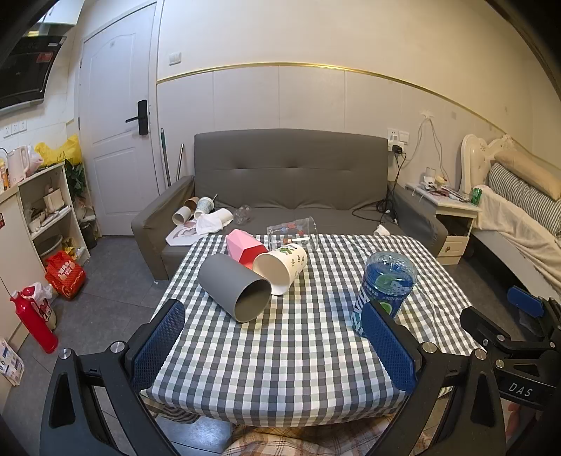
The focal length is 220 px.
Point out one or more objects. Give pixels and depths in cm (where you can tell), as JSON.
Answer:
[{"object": "pink faceted cup", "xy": [245, 247], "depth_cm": 36.4}, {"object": "clear glass cup", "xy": [292, 233]}, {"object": "grey sofa", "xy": [290, 175], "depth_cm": 117.3}, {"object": "grey cup", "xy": [234, 287], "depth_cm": 27.2}]

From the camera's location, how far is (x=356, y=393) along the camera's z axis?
7.54 inches

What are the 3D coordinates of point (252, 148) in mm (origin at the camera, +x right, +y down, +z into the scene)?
(-113, -518, 1136)

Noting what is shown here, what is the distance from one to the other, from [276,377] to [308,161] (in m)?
1.12

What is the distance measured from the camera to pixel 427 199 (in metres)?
1.04

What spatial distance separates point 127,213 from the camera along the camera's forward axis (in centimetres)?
148.3

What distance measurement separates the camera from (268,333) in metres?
0.28

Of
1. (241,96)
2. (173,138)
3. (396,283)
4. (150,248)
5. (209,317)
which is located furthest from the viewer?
(173,138)

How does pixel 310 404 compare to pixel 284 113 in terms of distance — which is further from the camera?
pixel 284 113

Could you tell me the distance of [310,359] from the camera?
24.2 centimetres

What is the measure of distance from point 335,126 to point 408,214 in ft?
2.20

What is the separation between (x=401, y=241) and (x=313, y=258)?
0.26 meters

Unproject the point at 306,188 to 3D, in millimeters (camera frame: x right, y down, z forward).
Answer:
(190, -297, 1190)

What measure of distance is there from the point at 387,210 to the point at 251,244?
107.2 centimetres

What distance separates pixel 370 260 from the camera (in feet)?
0.83

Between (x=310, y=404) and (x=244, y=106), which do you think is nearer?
(x=310, y=404)

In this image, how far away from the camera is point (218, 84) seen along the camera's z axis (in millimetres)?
1028

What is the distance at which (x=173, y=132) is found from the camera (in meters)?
1.18
